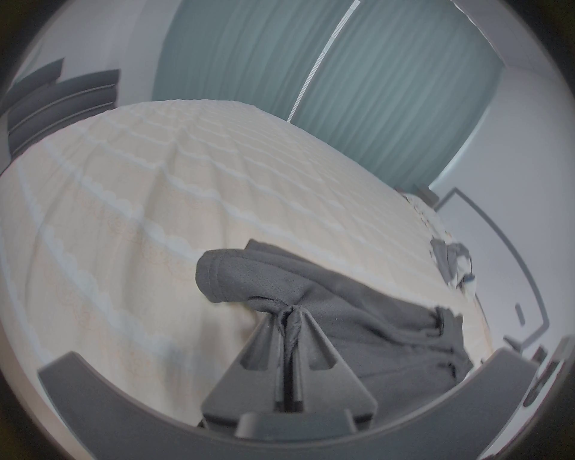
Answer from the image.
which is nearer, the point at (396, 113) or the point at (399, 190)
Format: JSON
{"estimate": "point at (396, 113)"}

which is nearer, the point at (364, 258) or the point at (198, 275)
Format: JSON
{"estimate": "point at (198, 275)"}

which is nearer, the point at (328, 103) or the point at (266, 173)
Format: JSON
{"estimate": "point at (266, 173)"}

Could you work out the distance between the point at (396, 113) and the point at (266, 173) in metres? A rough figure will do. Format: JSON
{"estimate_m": 1.58}

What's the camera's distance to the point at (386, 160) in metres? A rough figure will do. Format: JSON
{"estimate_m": 1.33}

